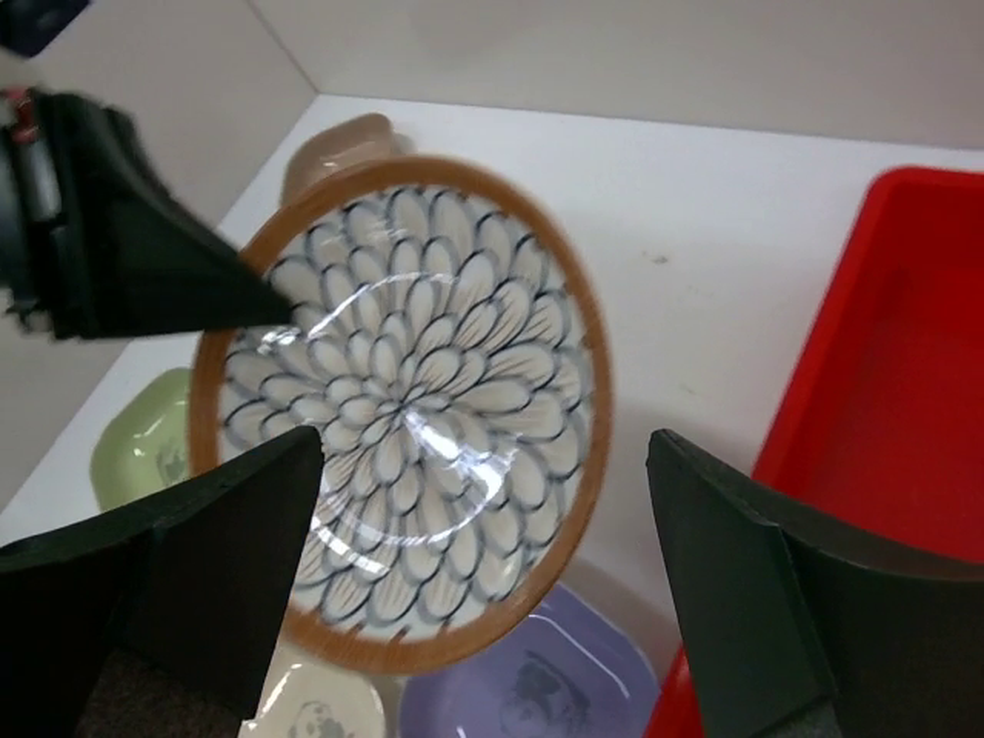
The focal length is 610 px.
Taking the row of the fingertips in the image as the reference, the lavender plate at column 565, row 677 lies below it.
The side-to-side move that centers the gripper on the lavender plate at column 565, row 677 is 4.2 centimeters to the right.
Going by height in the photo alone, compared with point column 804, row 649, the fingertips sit higher.
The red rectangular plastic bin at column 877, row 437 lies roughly 31.8 centimeters from the fingertips.
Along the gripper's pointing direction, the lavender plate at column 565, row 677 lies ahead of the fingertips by 1.0 centimeters.
